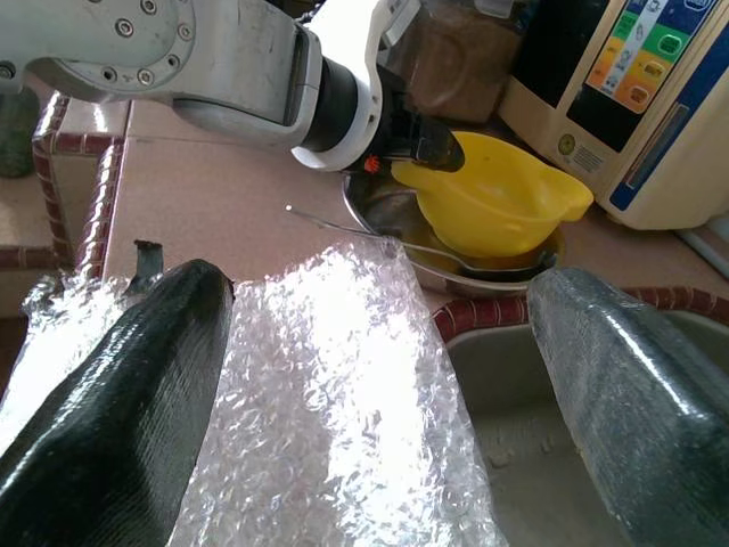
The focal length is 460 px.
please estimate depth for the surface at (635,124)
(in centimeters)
Roughly 36.3 cm
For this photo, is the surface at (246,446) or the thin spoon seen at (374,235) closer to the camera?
The surface at (246,446)
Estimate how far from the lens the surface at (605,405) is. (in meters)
Roughly 0.072 m
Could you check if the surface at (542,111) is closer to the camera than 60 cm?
Yes
